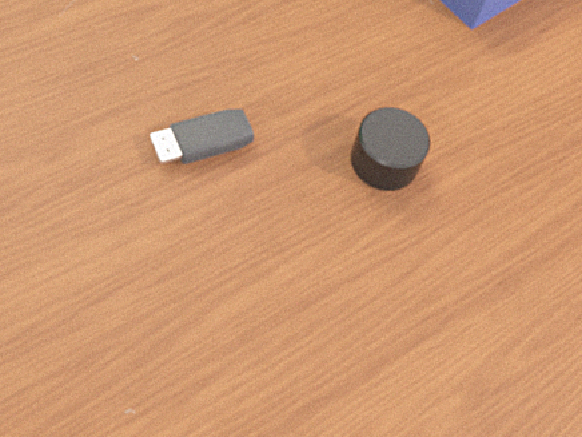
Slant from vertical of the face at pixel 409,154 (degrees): 90
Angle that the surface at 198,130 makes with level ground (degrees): 0
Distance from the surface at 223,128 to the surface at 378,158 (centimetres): 6.8
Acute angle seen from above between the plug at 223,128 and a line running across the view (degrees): 24
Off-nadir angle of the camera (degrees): 29
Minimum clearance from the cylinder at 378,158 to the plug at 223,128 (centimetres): 4.4
